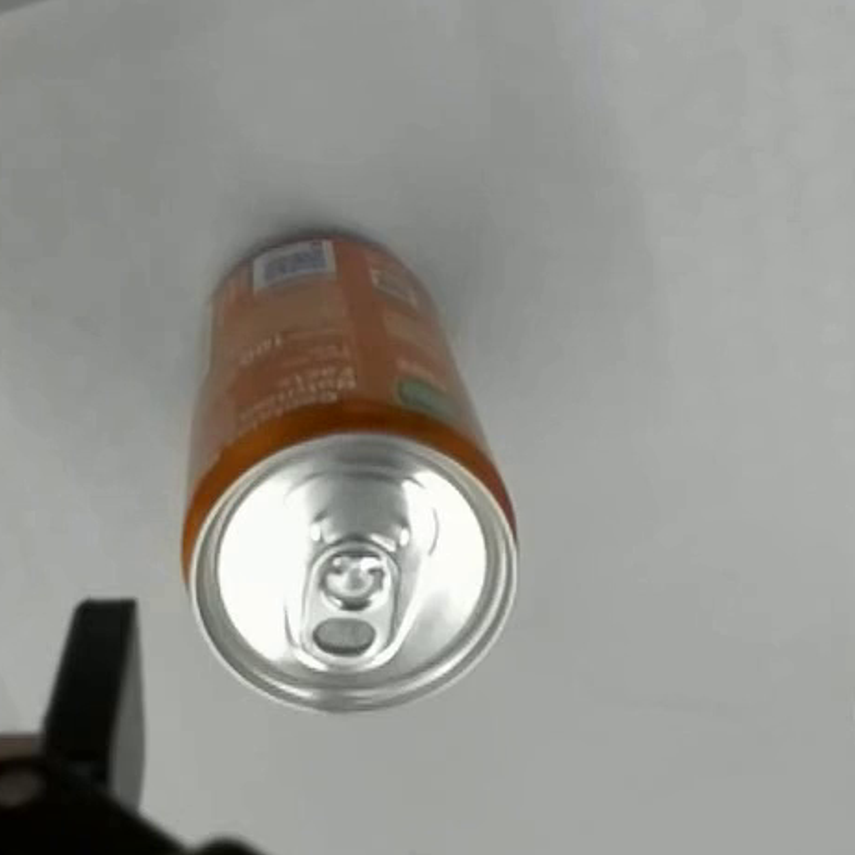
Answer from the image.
Using clock directions with 12 straight ahead, is the tray at [630, 71] nearer 3 o'clock or 9 o'clock for someone behind the camera facing the same way?
(a) 9 o'clock (b) 3 o'clock
b
Reading the photo left to right like a line of English text, do you come to the tray at [630, 71] before or after the photo's centre?
(a) before (b) after
b
